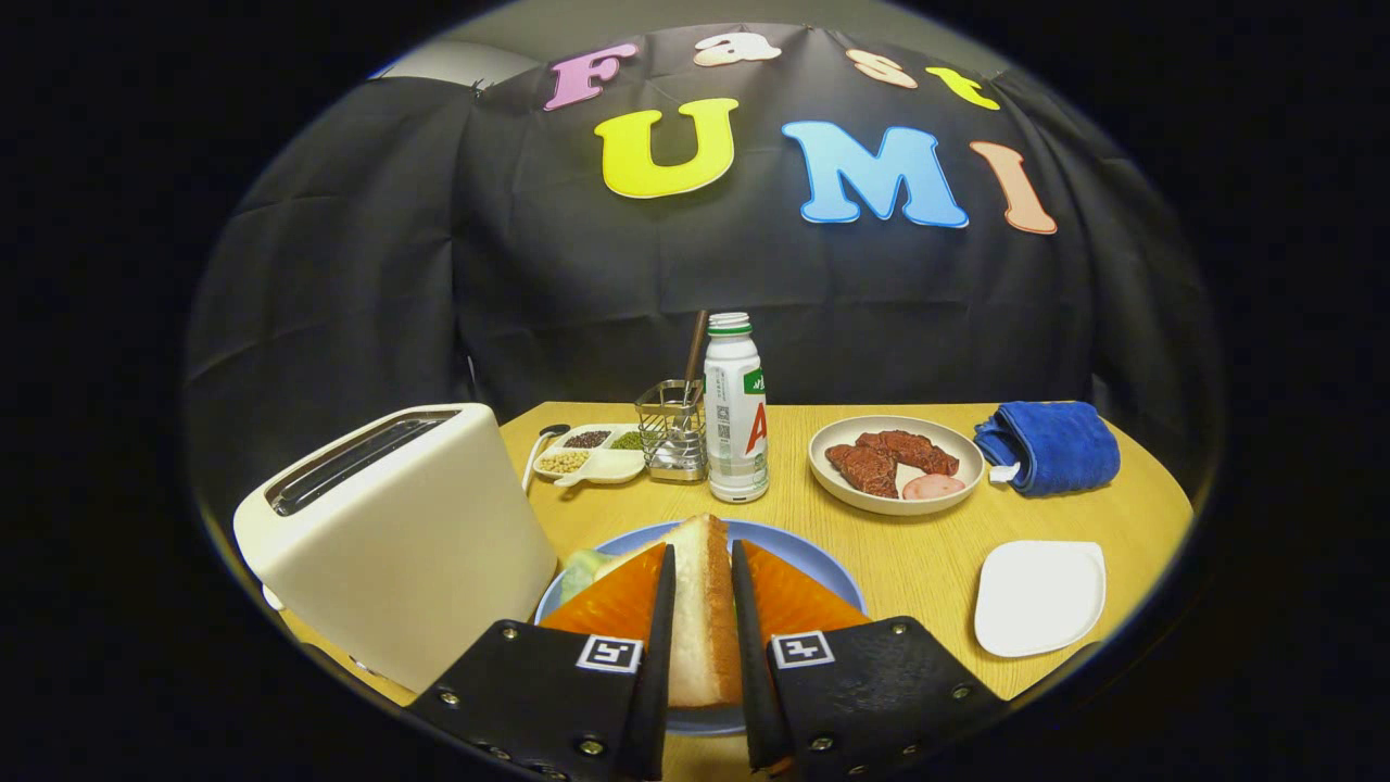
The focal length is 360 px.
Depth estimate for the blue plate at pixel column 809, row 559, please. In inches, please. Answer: 8.6 inches from the camera.
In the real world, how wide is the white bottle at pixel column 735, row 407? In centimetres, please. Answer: I'd say 5.4 centimetres.
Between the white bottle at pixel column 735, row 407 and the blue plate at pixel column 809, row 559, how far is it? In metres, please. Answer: Estimated: 0.161 metres.
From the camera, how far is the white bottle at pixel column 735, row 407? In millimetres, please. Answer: I'd say 314 millimetres.
